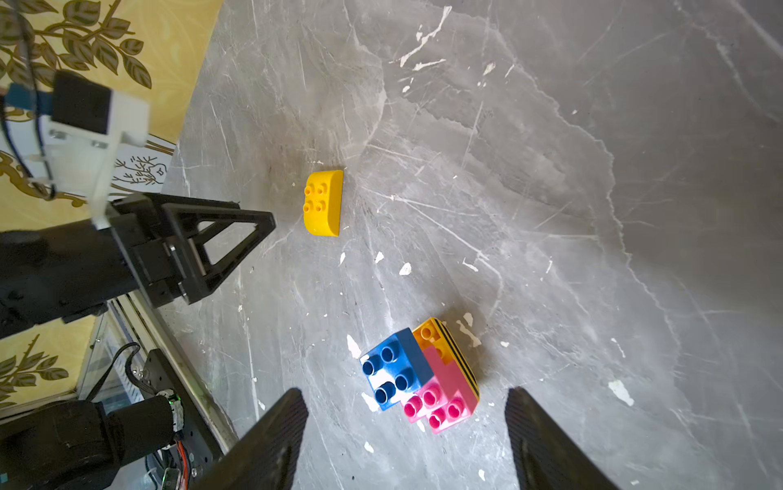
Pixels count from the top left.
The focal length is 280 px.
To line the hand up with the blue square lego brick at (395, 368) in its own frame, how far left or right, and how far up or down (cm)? Left 0.4 centimetres, down 4.3 centimetres
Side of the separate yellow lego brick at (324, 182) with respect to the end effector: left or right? Left
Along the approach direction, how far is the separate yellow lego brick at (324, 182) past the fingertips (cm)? 20.3 centimetres
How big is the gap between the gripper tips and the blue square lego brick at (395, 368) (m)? 0.067 metres
